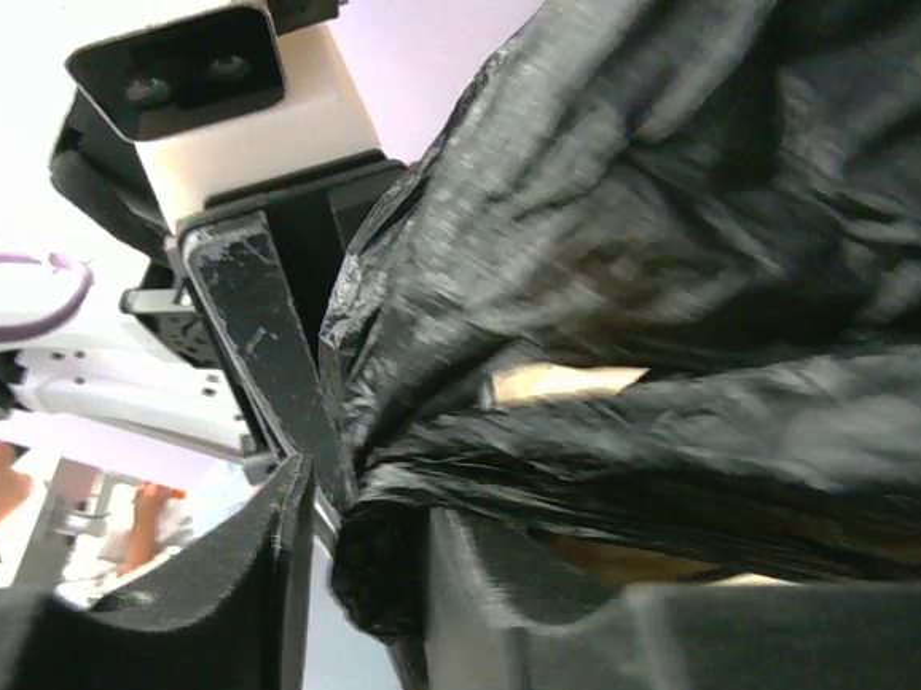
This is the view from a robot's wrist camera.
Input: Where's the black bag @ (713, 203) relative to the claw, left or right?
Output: right
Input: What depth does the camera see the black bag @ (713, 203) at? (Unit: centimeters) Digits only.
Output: 9.6
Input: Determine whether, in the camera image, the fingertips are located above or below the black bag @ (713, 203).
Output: below
